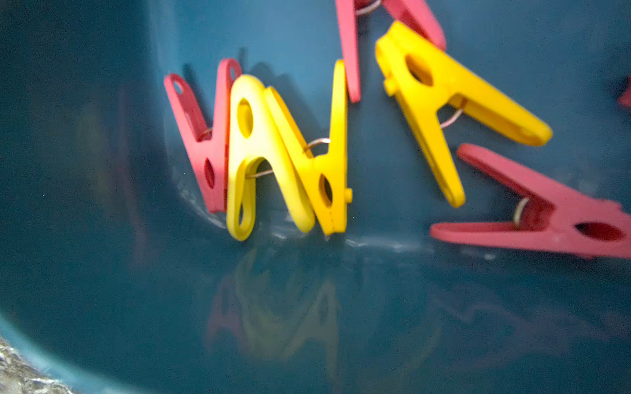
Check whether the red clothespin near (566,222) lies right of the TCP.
yes

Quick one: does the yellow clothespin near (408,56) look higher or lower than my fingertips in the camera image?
higher

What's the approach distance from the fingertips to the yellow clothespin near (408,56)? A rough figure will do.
about 15 millimetres

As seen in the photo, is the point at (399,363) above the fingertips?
no

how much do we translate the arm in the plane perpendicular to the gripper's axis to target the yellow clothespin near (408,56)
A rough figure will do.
28 millimetres right / 95 millimetres up

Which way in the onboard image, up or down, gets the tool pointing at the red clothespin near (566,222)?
up

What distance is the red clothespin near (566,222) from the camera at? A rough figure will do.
about 63 millimetres

